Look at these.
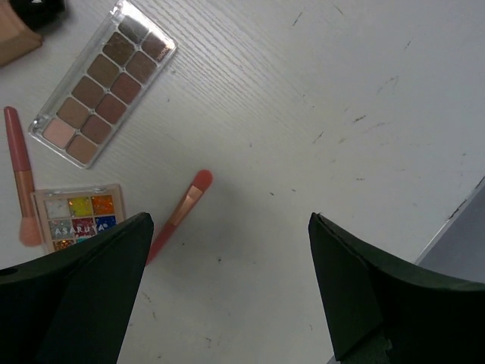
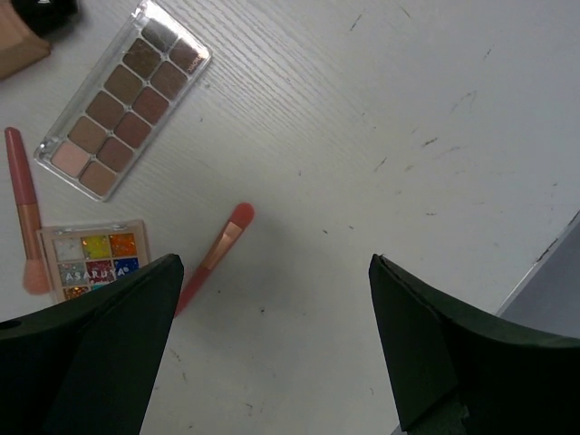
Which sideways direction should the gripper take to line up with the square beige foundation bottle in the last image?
left
